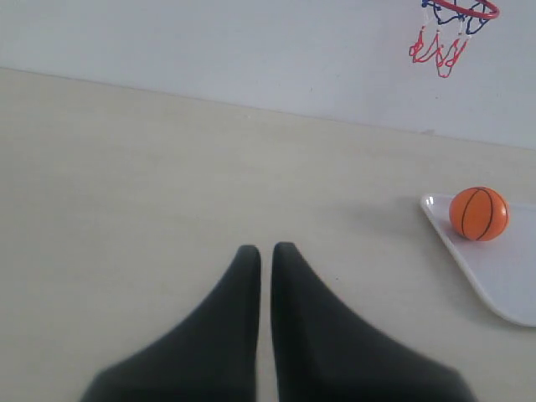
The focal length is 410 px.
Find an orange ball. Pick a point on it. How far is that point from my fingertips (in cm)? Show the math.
Where the fingertips would meet: pixel (272, 292), depth ≈ 12.0 cm
Orange ball: pixel (478, 213), depth ≈ 44.8 cm
Forward = object depth − fingertip depth = 44.8 − 12.0 = 32.8 cm
Right of the fingertips ≈ 22.7 cm
Down from the fingertips ≈ 0.2 cm
Straight-line distance = √(forward² + right² + down²) = √(32.8² + 22.7² + 0.2²) = 39.9 cm
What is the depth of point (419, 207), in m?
0.519
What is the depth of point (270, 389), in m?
0.289
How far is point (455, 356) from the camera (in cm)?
34.0
